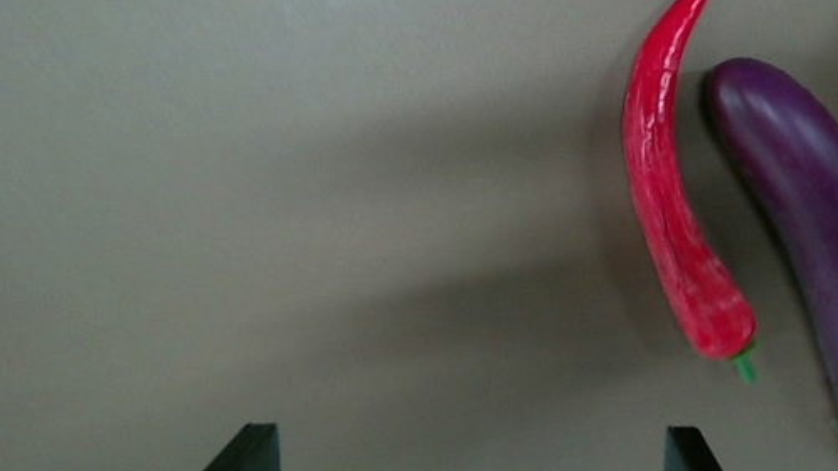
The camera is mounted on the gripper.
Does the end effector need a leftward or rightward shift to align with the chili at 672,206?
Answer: right
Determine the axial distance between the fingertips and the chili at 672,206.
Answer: 102 mm
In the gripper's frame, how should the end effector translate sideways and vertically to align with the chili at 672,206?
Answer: right by 73 mm and up by 49 mm
